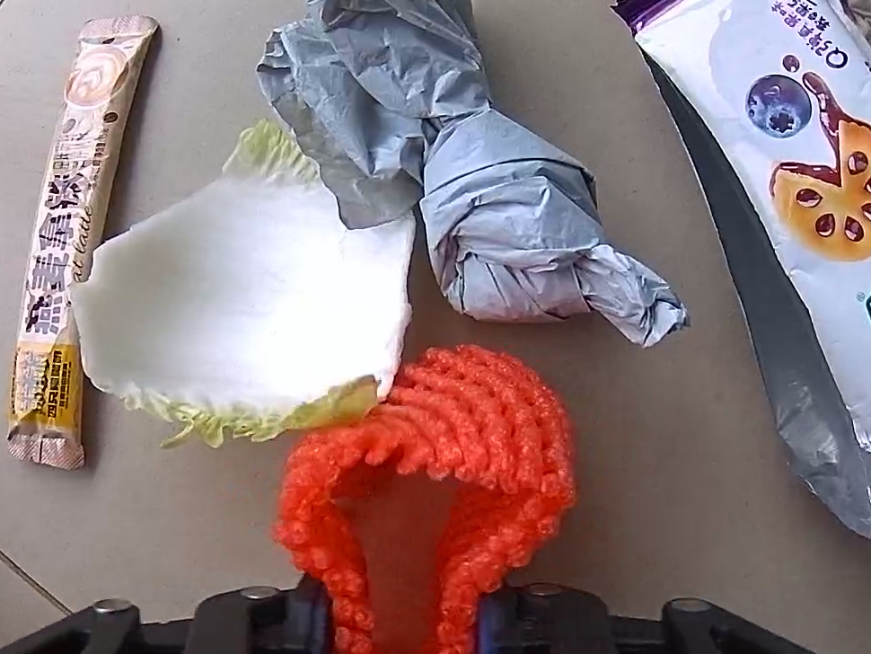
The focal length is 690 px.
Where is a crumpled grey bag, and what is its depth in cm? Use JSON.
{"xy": [433, 160], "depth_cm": 15.0}
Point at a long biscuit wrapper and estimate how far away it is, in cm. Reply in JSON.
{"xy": [847, 243], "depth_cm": 13.4}
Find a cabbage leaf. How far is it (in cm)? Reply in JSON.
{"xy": [246, 313], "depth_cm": 16.2}
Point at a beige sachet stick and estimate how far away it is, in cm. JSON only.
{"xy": [75, 223], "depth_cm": 18.0}
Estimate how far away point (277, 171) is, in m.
0.175
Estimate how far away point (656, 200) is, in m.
0.181
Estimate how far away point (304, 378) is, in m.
0.153
